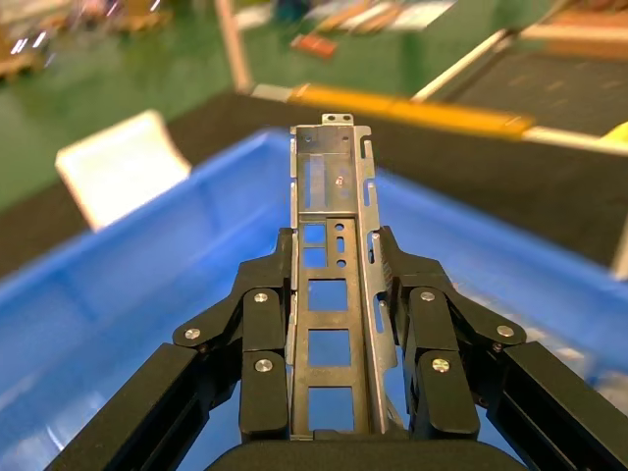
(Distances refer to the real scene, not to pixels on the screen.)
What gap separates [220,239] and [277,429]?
30.4cm

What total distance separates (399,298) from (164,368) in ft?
0.234

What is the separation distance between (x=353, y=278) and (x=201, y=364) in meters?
0.070

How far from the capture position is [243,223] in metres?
0.390

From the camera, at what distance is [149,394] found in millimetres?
90

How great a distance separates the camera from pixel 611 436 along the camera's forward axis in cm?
8.1

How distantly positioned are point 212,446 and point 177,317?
10.4 centimetres

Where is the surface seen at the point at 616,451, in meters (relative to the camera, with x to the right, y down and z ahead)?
(0.056, 0.040, 0.078)

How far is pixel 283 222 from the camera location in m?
0.403

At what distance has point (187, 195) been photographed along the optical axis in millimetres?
337

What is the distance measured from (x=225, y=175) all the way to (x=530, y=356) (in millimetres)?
301

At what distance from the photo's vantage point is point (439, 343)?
4.10 inches

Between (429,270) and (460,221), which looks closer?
(429,270)

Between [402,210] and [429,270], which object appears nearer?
[429,270]

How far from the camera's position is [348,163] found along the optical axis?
0.193 metres

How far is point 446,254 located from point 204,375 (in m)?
0.249

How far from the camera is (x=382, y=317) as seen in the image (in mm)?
144

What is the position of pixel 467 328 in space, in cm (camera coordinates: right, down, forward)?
(4.1, 2.5, 11.4)

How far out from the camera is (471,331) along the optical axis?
113mm

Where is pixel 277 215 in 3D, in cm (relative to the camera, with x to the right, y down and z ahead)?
(-3.5, -1.9, 40.6)
